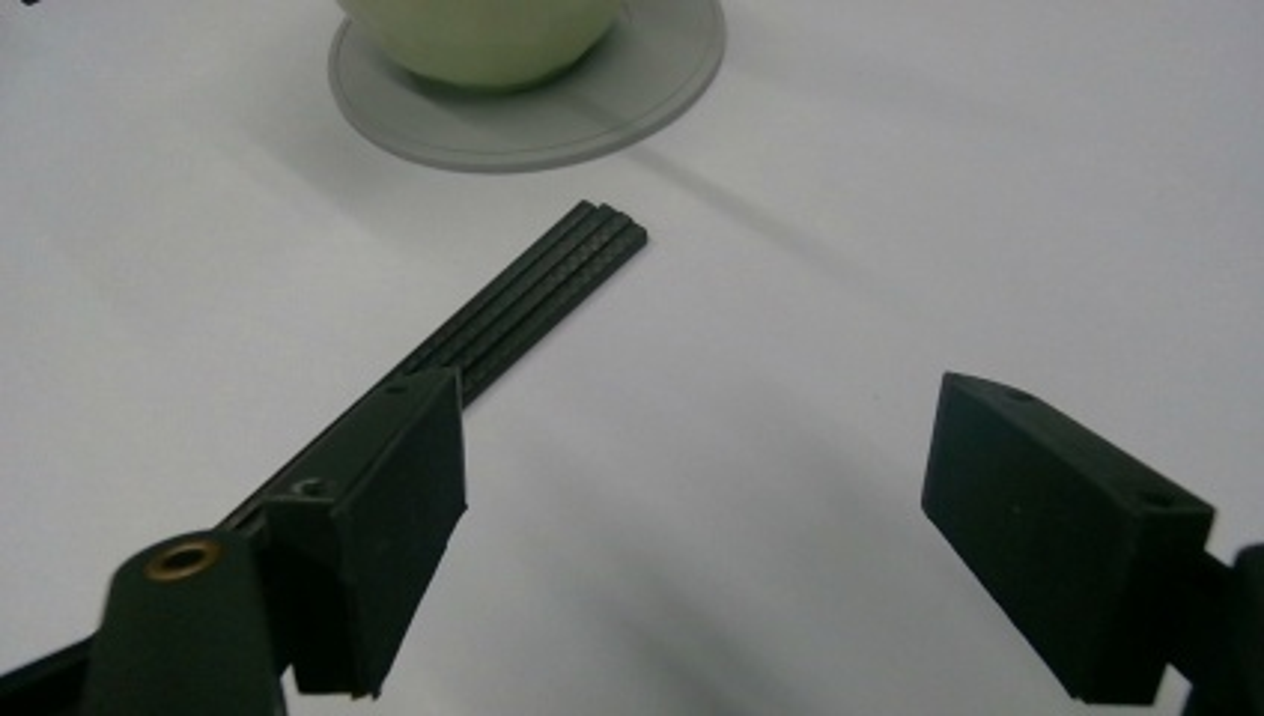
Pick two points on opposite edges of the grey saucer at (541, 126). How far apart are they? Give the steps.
Physical span ≈ 14.3 cm
Edges: (337, 104), (715, 75)
Span in the image = √((715 − 337)² + (104 − 75)²) = 379 px
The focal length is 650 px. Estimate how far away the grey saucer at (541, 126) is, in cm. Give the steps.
Depth = focal length × physical span / span in the image = 650 × 14.3 / 379 = 24.5 cm
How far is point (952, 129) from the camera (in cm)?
22.7
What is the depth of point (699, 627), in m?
0.146
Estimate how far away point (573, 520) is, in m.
0.160
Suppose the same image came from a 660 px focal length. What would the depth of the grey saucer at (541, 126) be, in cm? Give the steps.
Depth = focal length × physical span / span in the image = 660 × 14.3 / 379 = 24.9 cm
